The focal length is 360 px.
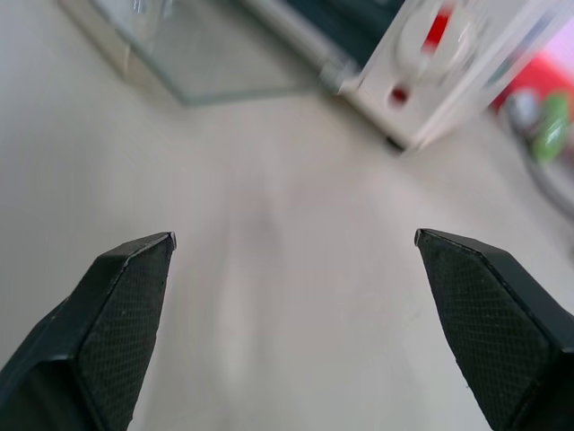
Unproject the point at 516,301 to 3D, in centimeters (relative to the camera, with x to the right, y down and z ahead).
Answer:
(4.2, 1.6, 6.4)

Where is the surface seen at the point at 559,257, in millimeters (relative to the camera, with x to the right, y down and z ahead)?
(234, 36, 295)

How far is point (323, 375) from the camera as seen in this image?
142 millimetres

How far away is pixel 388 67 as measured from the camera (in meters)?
0.251

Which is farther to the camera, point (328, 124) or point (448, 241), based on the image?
point (328, 124)

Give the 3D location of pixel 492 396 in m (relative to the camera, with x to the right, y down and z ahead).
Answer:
(0.041, 0.035, 0.068)

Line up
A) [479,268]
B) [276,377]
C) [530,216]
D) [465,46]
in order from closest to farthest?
[479,268]
[276,377]
[465,46]
[530,216]

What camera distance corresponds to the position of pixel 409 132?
0.256 m

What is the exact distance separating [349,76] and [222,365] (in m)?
0.219

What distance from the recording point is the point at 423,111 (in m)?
0.244

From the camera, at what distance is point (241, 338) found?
0.469 feet

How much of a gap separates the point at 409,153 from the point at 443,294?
0.240 metres

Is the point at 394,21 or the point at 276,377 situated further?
the point at 394,21

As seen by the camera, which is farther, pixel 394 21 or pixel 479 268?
pixel 394 21

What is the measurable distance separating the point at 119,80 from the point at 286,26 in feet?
0.447

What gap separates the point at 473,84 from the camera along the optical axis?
231mm

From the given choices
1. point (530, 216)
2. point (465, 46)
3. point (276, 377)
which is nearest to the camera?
point (276, 377)

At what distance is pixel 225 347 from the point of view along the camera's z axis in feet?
0.452

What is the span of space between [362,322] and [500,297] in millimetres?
102

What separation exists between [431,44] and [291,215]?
0.146 meters

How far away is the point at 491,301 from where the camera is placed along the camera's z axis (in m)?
0.069

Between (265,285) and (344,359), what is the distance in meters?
0.047

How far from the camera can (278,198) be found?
0.205 meters
